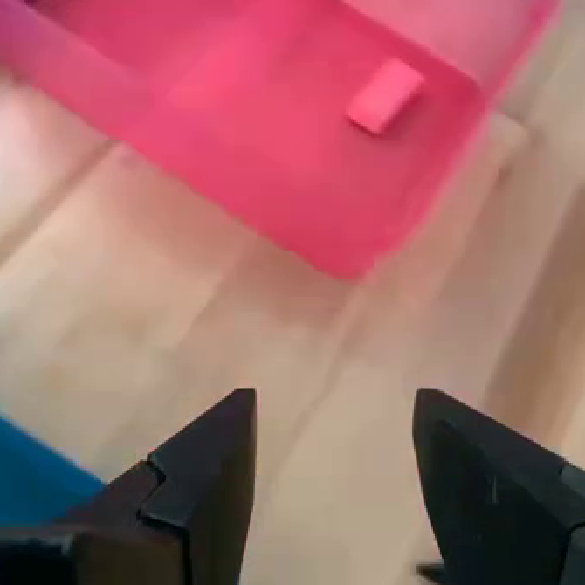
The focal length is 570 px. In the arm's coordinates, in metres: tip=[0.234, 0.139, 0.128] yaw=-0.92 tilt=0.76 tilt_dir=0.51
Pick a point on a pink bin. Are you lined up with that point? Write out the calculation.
Pink bin: pixel (222, 81)
Where the gripper would land, going straight down: (274, 495)
Offset right in the image ≈ -0.032 m
Offset up in the image ≈ 0.219 m
Image right, in the arm's axes = (cos(yaw), sin(yaw)) = (cos(-0.92), sin(-0.92)) = (0.606, -0.796)
Image up, in the arm's axes = (-sin(yaw), cos(yaw)) = (0.796, 0.606)
Move = offset right × image right + offset up × image up = -0.032 × (0.606, -0.796) + 0.219 × (0.796, 0.606) = (0.155, 0.158) m
Goal = tip + move = (0.234, 0.139) + (0.155, 0.158) = (0.389, 0.297) m
Distance to move = √(0.155² + 0.158²) = 0.221 m
Lined up (within 0.02 m)? 0.221 ≥ 0.02, so no
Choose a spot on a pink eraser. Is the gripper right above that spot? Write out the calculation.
Pink eraser: pixel (388, 93)
Where the gripper would land, going straight down: (274, 495)
Offset right in the image ≈ 0.062 m
Offset up in the image ≈ 0.217 m
Image right, in the arm's axes = (cos(yaw), sin(yaw)) = (cos(-0.92), sin(-0.92)) = (0.606, -0.796)
Image up, in the arm's axes = (-sin(yaw), cos(yaw)) = (0.796, 0.606)
Move = offset right × image right + offset up × image up = 0.062 × (0.606, -0.796) + 0.217 × (0.796, 0.606) = (0.210, 0.082) m
Goal = tip + move = (0.234, 0.139) + (0.210, 0.082) = (0.444, 0.221) m
Distance to move = √(0.210² + 0.082²) = 0.225 m
Lined up (within 0.02 m)? 0.225 ≥ 0.02, so no
